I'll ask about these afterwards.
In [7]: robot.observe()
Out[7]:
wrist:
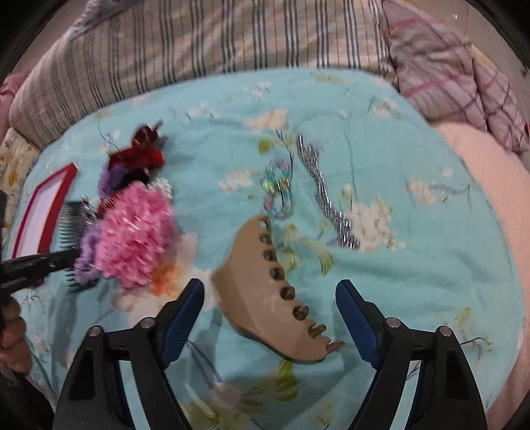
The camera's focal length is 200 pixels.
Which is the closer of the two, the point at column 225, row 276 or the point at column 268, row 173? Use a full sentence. The nearer to the camera, of the point at column 225, row 276 and the point at column 268, row 173, is the point at column 225, row 276.
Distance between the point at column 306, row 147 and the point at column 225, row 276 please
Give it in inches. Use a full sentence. The distance separating the point at column 306, row 147 and the point at column 225, row 276 is roughly 6.9 in.
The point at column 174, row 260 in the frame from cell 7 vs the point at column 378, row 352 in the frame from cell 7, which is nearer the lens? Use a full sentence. Of the point at column 174, row 260 in the frame from cell 7 and the point at column 378, row 352 in the frame from cell 7, nearest the camera position is the point at column 378, row 352 in the frame from cell 7.
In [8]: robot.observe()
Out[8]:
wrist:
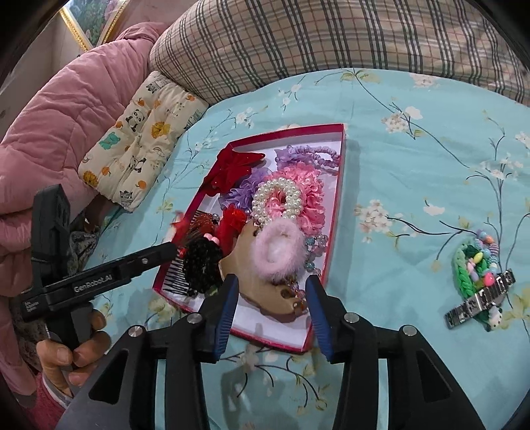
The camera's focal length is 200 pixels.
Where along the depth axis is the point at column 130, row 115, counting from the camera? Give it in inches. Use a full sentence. From the look of it, the point at column 130, row 115 is 17.6 in from the camera.
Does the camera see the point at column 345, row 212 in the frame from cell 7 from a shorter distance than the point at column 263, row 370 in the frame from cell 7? no
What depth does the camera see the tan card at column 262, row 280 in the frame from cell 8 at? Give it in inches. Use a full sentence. The camera sees the tan card at column 262, row 280 in the frame from cell 8 at a depth of 7.0 in.
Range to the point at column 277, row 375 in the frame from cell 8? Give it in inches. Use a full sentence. The point at column 277, row 375 in the frame from cell 8 is at a depth of 5.6 in.
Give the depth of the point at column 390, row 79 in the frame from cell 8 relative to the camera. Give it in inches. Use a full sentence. The distance between the camera and the point at column 390, row 79 in the frame from cell 8 comes out to 10.0 in.
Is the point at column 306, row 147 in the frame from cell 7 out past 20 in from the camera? no
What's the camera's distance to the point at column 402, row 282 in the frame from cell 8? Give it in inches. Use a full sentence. The range from the camera to the point at column 402, row 282 in the frame from cell 8 is 6.0 in.
